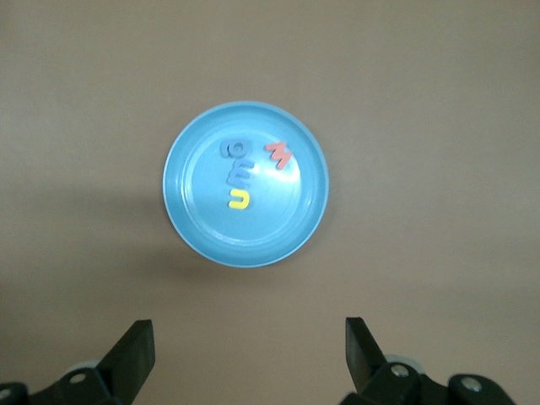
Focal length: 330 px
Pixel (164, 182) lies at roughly 386 millimeters from the camera.
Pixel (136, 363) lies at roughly 130 millimeters from the camera.
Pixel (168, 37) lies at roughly 401 millimeters from the camera.
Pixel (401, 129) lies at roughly 418 millimeters from the camera.
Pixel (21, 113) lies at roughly 398 millimeters from the camera.
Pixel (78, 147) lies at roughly 403 millimeters from the camera.
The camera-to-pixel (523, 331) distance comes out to 438 millimeters.
